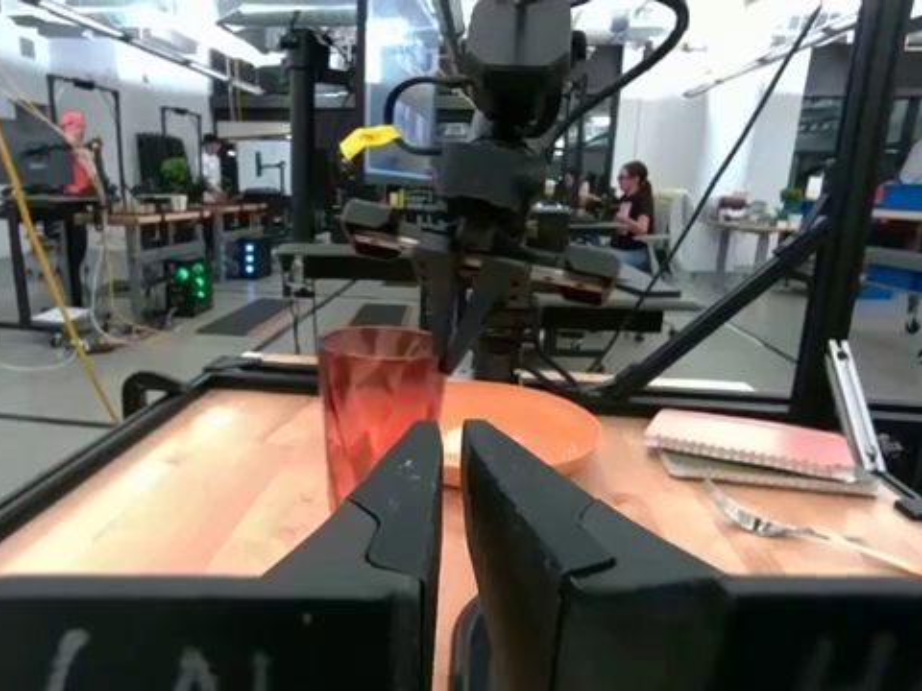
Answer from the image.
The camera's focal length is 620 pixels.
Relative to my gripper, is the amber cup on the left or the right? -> The amber cup? left.
